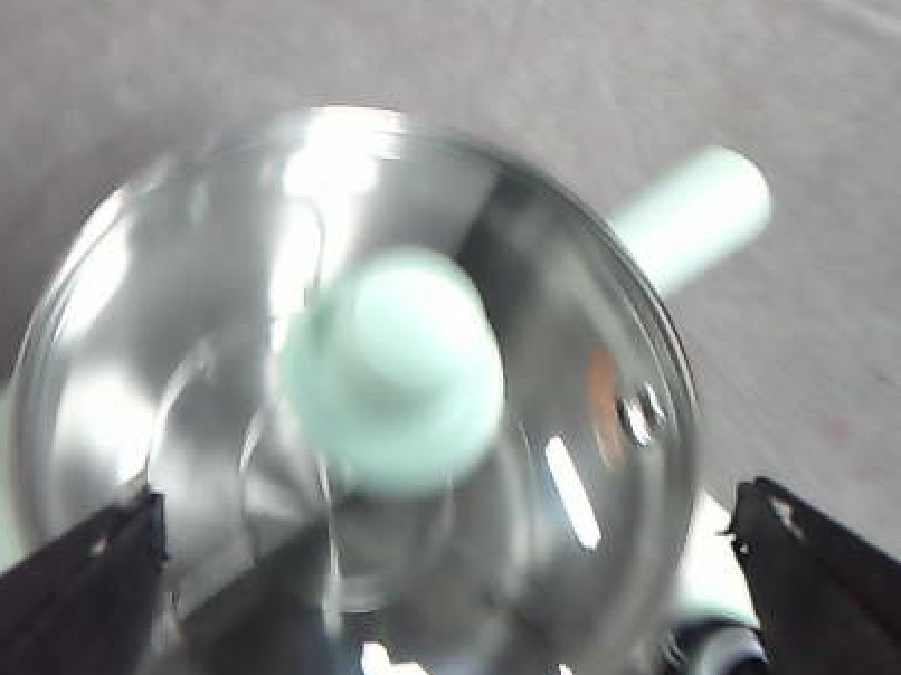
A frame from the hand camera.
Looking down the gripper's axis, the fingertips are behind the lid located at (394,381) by 7 cm.
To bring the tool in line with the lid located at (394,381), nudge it left.
